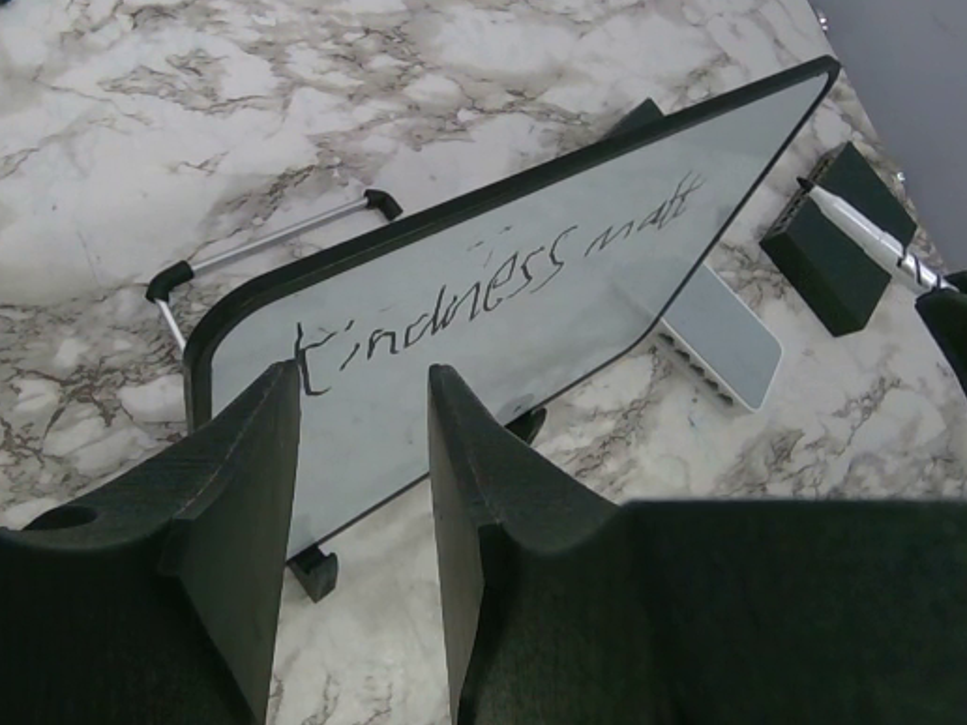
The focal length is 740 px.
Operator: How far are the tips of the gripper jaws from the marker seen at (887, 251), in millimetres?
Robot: The marker seen at (887, 251) lies roughly 222 mm from the fingertips.
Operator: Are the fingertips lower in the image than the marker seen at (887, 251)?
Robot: Yes.
